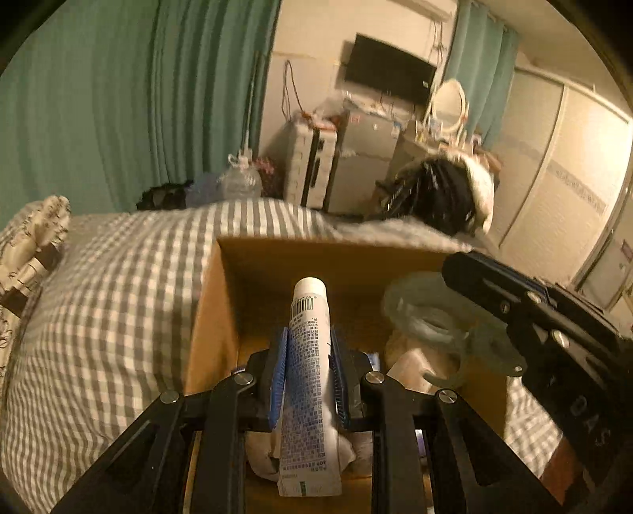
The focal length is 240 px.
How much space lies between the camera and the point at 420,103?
1.508 meters

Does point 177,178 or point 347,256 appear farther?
point 177,178

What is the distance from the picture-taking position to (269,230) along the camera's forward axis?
32.1cm

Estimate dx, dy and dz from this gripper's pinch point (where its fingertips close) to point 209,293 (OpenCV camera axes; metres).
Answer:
(-0.065, -0.020, 0.023)

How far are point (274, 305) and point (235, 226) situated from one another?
123 millimetres

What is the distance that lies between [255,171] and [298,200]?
0.397 meters

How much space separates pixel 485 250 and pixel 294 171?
1.962m

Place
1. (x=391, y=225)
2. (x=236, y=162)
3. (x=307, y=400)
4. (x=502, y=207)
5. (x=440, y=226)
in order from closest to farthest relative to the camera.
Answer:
(x=307, y=400)
(x=391, y=225)
(x=440, y=226)
(x=236, y=162)
(x=502, y=207)

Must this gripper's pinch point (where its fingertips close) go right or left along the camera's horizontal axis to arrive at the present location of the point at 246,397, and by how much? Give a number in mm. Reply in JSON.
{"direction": "left", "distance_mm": 20}

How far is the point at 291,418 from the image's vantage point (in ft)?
0.248

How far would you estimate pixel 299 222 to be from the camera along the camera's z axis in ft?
1.230

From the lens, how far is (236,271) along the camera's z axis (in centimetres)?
21.0

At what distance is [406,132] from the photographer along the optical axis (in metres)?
1.653

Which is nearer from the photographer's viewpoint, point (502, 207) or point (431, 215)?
point (431, 215)

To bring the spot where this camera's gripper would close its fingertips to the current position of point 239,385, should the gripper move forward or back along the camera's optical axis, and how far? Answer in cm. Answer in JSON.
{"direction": "back", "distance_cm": 5.9}

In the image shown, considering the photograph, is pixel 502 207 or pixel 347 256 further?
pixel 502 207

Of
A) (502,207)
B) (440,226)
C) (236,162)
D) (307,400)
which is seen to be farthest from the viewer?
(502,207)

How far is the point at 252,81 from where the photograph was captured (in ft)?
4.568

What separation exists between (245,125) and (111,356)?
6.319ft

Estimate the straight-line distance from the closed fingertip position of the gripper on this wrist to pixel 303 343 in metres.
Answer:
0.034

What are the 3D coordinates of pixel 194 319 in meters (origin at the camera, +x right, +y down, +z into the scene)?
(-0.108, 0.047, 0.214)

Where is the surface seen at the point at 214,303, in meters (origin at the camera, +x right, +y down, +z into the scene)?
(-0.066, 0.023, 0.163)

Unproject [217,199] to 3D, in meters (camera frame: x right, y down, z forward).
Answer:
(-0.550, -0.434, 1.381)

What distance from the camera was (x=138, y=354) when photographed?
0.172 m

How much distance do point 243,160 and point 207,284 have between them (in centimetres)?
132.8

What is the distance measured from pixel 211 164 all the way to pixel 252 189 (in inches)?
28.99

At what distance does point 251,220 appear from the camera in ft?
1.071
